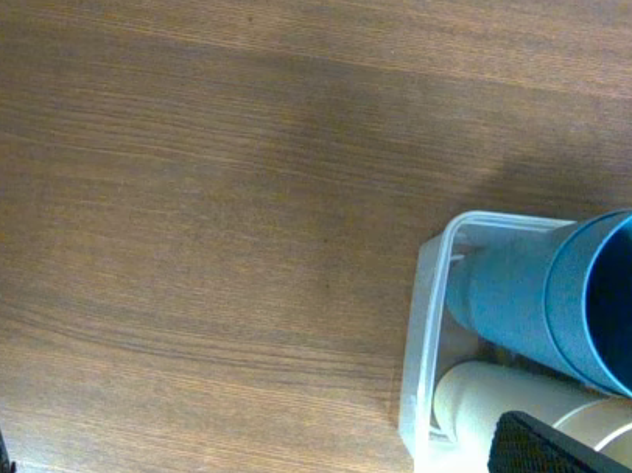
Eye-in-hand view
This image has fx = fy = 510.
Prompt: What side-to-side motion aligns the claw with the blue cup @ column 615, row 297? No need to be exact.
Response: 21 cm right

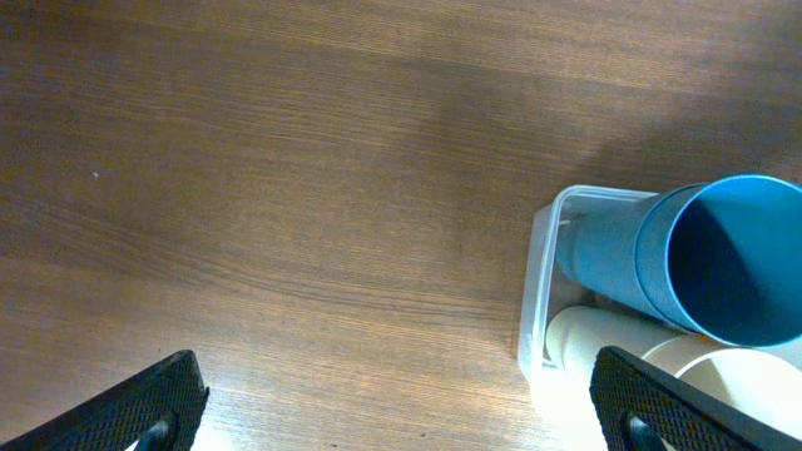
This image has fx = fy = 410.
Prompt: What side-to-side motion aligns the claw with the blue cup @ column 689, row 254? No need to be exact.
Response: 21 cm right

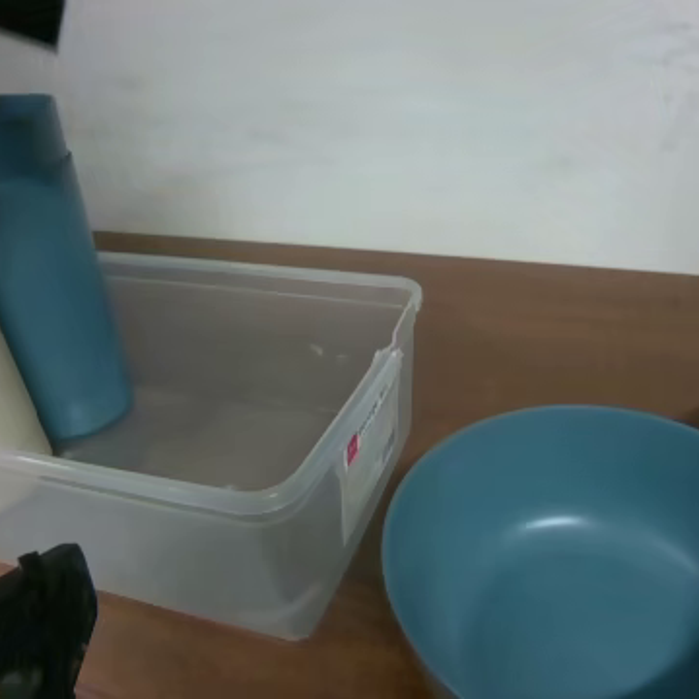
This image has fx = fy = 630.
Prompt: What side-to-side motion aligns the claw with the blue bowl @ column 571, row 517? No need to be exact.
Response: 9 cm right

